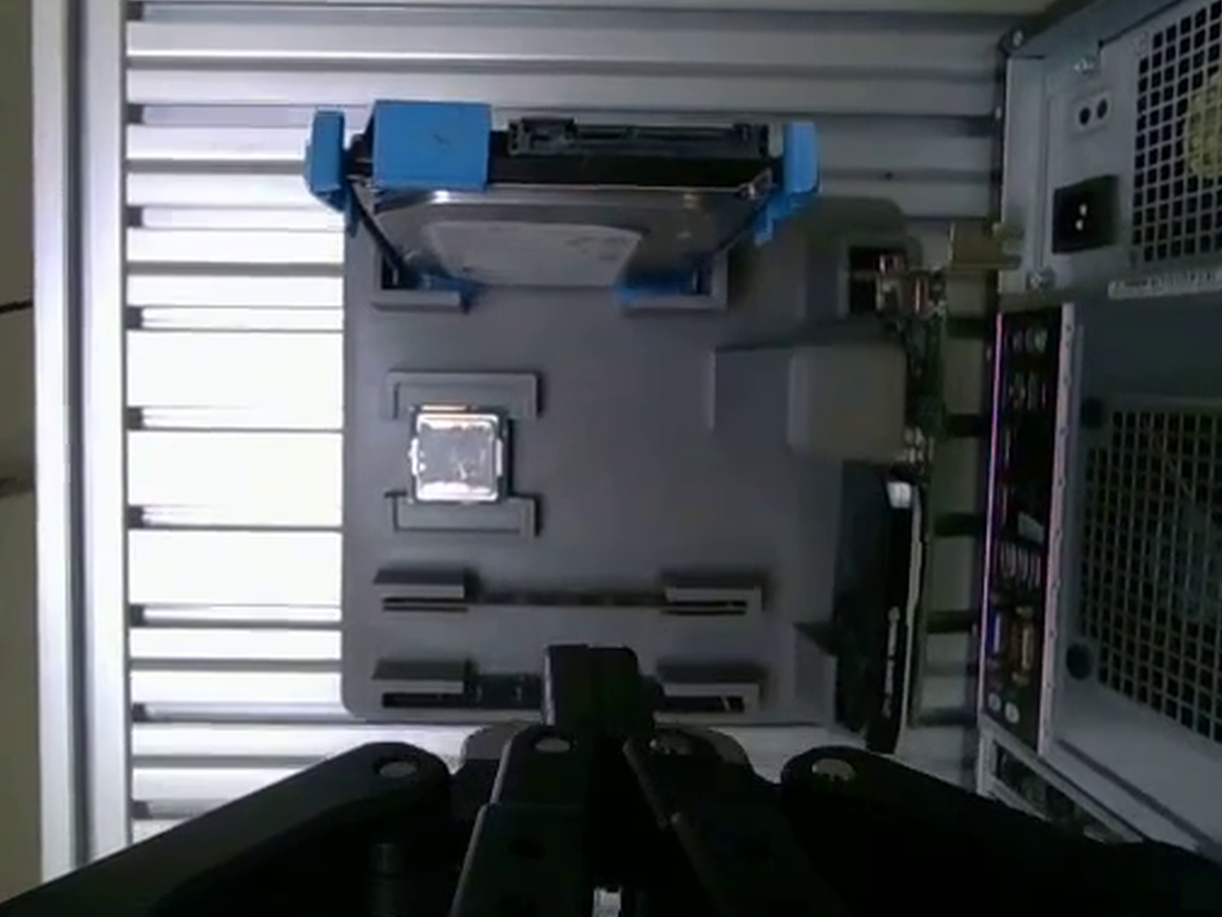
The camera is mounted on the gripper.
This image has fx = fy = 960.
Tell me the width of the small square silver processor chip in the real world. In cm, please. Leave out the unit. 3.4
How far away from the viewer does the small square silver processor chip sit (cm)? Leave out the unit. 35.9
